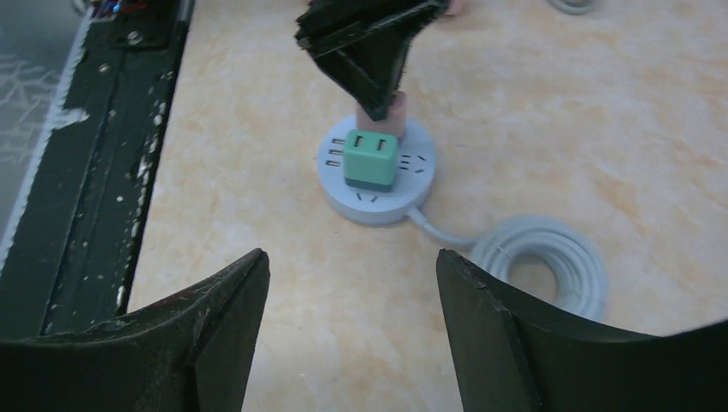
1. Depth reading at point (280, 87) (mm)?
The range from the camera to point (280, 87) is 410 mm.
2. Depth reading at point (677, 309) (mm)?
The range from the camera to point (677, 309) is 307 mm.
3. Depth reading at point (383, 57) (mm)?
The range from the camera to point (383, 57) is 244 mm.
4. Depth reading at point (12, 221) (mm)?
The range from the camera to point (12, 221) is 356 mm.
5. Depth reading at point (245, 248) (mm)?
The range from the camera to point (245, 248) is 343 mm.
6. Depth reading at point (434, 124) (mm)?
The range from the camera to point (434, 124) is 384 mm.
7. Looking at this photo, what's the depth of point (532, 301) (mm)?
In this image, the depth of point (532, 301) is roughly 94 mm.
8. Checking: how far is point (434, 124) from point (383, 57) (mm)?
In the real scene, point (434, 124) and point (383, 57) are separated by 153 mm, point to point.
